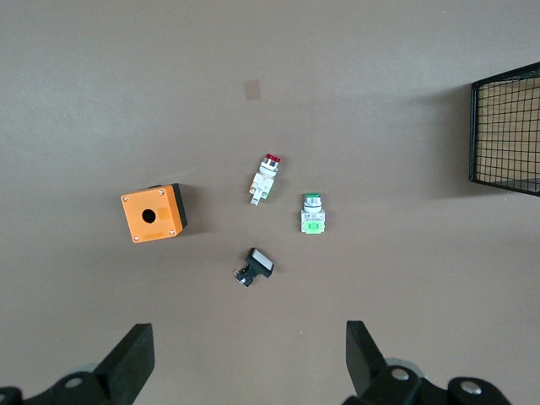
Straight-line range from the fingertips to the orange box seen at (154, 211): 37.9 centimeters.
